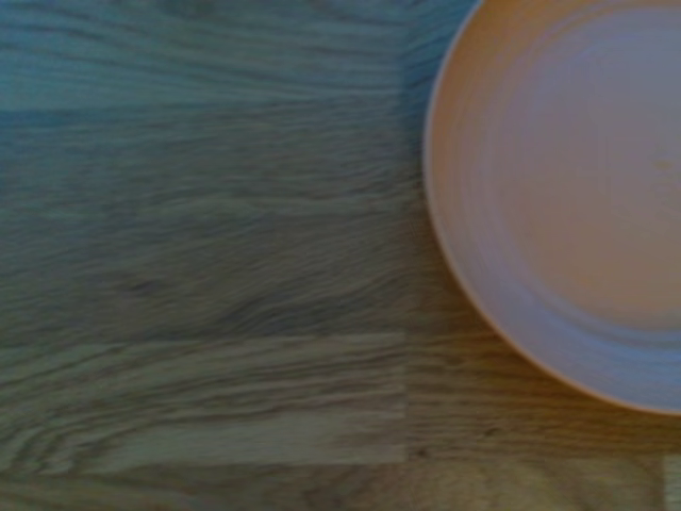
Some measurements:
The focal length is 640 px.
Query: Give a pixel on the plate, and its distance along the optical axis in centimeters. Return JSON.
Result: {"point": [575, 203], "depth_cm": 27.5}
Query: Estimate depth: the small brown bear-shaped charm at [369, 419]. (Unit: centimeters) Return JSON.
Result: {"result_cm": null}
